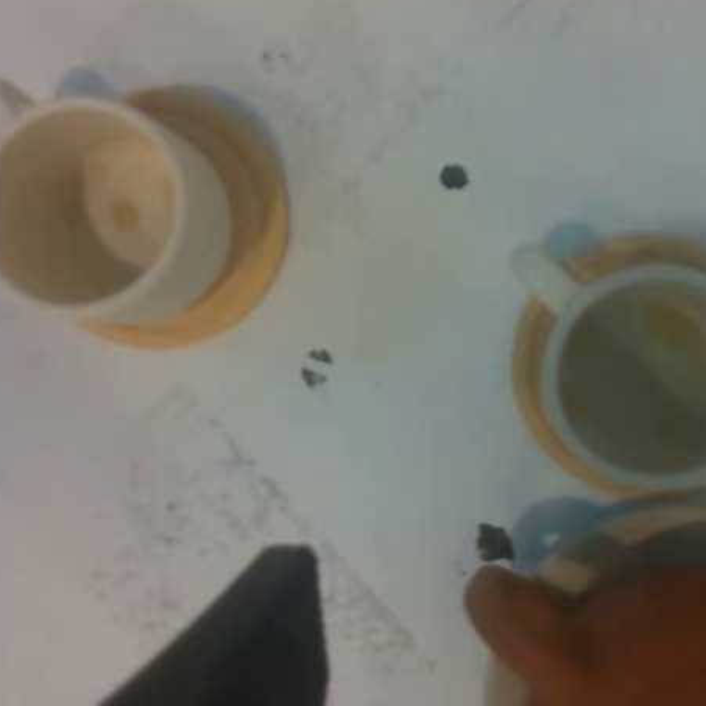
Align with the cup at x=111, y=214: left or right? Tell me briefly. Left.
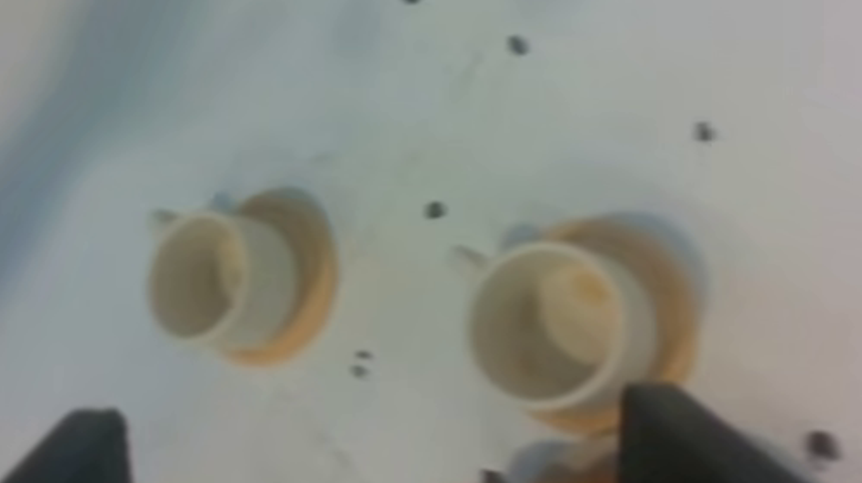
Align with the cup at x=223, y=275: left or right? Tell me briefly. Left.
